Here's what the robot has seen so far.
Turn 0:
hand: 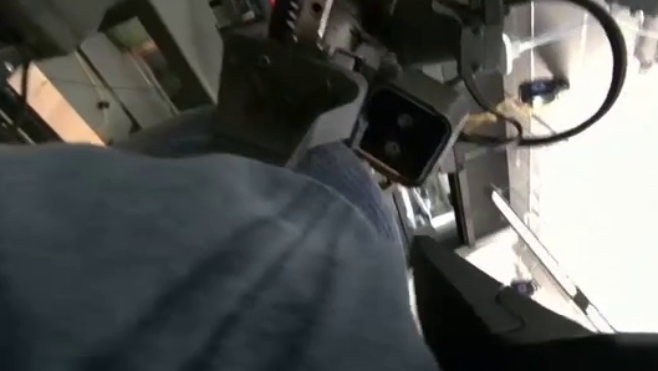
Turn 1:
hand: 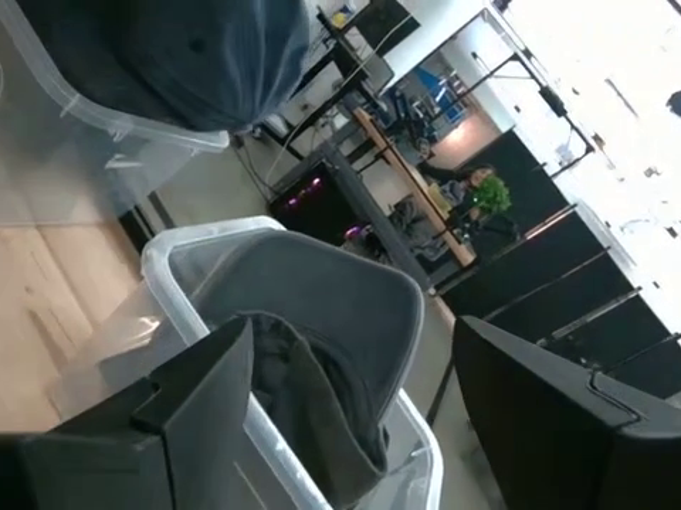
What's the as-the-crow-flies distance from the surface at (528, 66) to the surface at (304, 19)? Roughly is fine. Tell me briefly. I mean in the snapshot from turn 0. Best guess: 381 cm.
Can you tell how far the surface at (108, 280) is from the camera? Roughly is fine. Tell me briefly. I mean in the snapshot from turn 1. 41 cm.
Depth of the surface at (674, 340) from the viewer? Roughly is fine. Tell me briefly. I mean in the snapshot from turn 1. Looks like 395 cm.
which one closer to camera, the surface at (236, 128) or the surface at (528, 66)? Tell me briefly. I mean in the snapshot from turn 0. It's the surface at (236, 128).
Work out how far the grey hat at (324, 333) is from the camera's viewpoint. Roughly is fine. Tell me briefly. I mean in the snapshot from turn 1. The camera is 36 cm from the grey hat at (324, 333).
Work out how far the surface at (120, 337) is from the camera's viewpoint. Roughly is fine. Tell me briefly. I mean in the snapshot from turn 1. Roughly 27 cm.
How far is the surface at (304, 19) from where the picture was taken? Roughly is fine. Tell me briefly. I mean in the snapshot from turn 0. Around 16 cm.
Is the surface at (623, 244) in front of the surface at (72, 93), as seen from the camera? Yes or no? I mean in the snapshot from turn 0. no
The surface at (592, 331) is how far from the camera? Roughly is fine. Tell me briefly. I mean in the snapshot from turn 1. About 427 cm.
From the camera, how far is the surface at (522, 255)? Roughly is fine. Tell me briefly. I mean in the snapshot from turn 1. About 457 cm.
